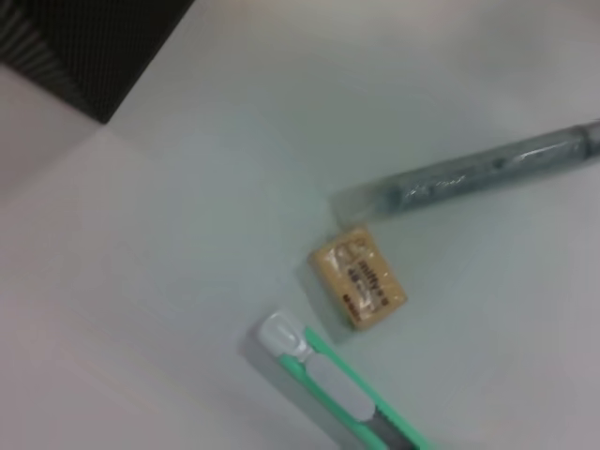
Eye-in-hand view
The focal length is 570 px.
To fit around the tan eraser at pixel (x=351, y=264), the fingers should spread 2.1 centimetres.
